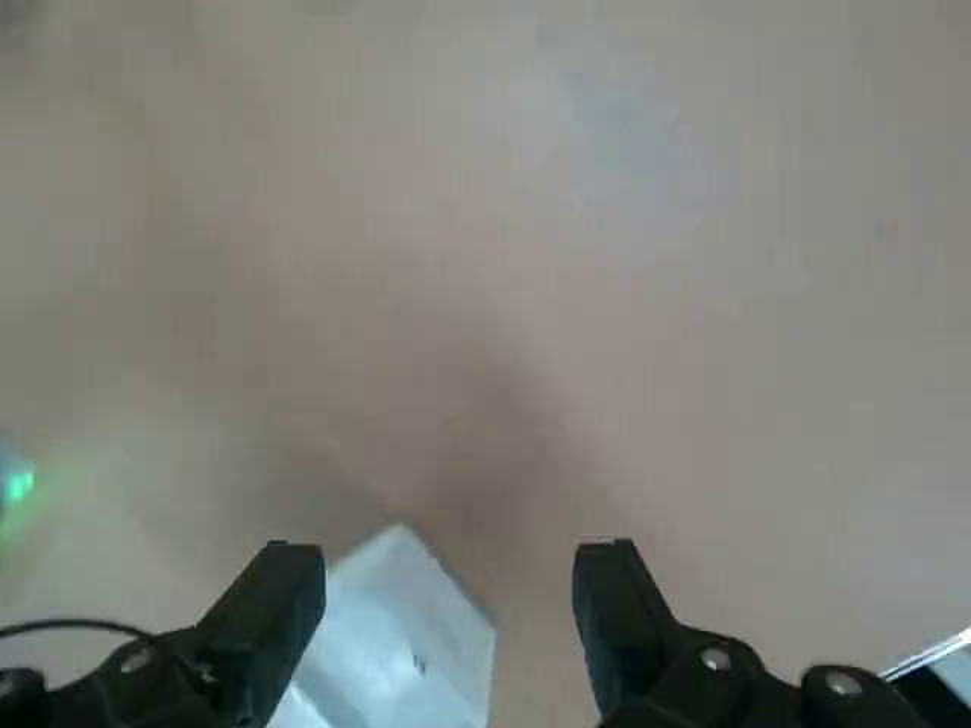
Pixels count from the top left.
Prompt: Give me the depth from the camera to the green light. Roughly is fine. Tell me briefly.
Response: About 545 mm from the camera.

